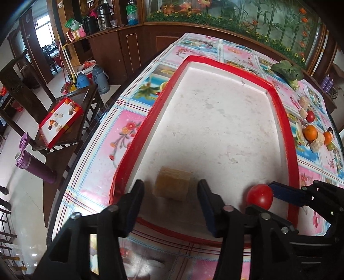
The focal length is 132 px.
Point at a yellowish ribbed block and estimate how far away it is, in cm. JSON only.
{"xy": [172, 186], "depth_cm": 10.5}
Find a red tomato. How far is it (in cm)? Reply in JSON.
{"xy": [260, 194], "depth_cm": 9.8}
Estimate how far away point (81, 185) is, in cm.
12.2
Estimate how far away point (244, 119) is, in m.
0.178
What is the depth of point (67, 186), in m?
0.117
